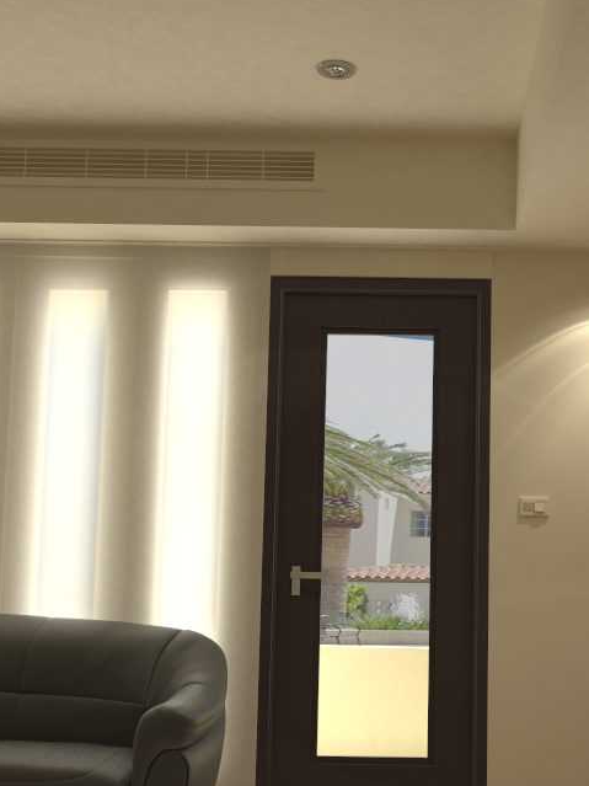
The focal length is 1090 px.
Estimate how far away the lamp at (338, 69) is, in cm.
410.5
